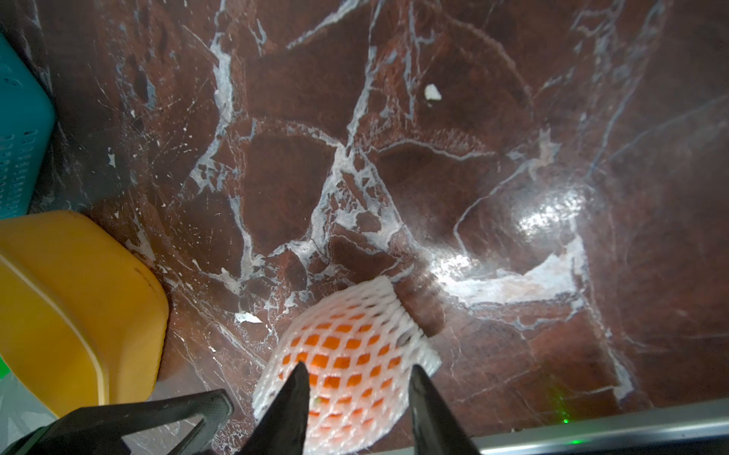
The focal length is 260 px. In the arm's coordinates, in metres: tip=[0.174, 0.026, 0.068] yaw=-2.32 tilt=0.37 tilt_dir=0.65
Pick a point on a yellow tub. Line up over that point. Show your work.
Yellow tub: pixel (84, 310)
Going straight down, the gripper lands at: (396, 279)
Offset right in the picture ~ -0.214 m
Offset up in the picture ~ -0.042 m
Picture right, in the arm's axes = (cos(yaw), sin(yaw)) = (cos(-2.32), sin(-2.32)) = (-0.681, -0.732)
Picture up, in the arm's axes = (-sin(yaw), cos(yaw)) = (0.732, -0.681)
Move = offset right * picture right + offset up * picture up = -0.214 * (-0.681, -0.732) + (-0.042) * (0.732, -0.681) = (0.115, 0.185) m
Target = tip + move = (0.174, 0.026) + (0.115, 0.185) = (0.289, 0.211) m
Distance to move = sqrt(0.115**2 + 0.185**2) = 0.218 m
Lined up before the move (within 0.02 m)? 0.218 >= 0.02, so no
